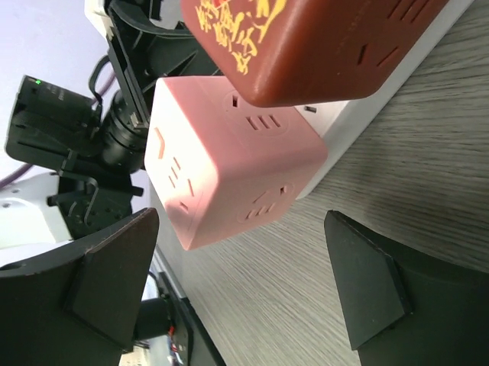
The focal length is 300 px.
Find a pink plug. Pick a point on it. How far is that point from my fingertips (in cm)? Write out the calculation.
Where the fingertips would meet: at (240, 218), depth: about 14.9 cm
Pink plug: at (230, 163), depth: about 10.5 cm
Ahead = object depth - fingertip depth = 10.5 - 14.9 = -4.4 cm
Right of the fingertips: about -0.3 cm
Down from the fingertips: about -2.5 cm
Straight-line distance = sqrt(ahead^2 + right^2 + down^2) = sqrt((-4.4)^2 + (-0.3)^2 + (-2.5)^2) = 5.1 cm
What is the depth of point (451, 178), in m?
0.116
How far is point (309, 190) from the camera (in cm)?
18.7
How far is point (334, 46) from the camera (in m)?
0.075
